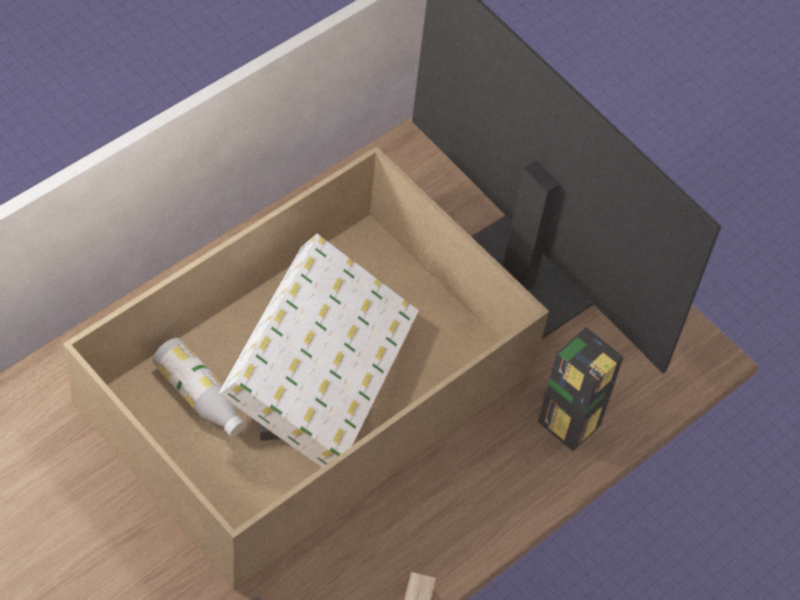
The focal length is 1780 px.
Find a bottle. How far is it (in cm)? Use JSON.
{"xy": [197, 385], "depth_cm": 268.9}
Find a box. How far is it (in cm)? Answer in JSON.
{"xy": [579, 388], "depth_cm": 260.8}
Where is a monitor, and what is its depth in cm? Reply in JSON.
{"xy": [560, 182], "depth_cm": 267.1}
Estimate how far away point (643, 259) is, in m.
2.59
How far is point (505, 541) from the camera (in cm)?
264.5
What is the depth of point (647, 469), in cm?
368.2
